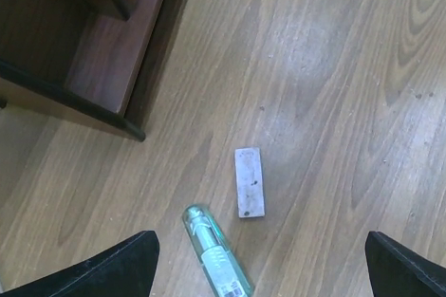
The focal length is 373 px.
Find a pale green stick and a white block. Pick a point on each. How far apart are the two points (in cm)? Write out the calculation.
Pale green stick: at (217, 269), depth ≈ 28.4 cm
White block: at (249, 183), depth ≈ 29.1 cm
Gap in the image plane ≈ 7.0 cm
Depth gap = 29.1 - 28.4 = 0.7 cm
Distance = sqrt(gap in the image plane^2 + depth gap^2) = sqrt(7.0^2 + 0.7^2) = 7.0 cm
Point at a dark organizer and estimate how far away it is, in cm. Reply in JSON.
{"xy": [84, 45], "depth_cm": 26.3}
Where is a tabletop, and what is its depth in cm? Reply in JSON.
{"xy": [426, 104], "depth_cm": 30.8}
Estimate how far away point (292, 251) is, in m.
0.299
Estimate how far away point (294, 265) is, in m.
0.298
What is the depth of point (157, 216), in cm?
30.1
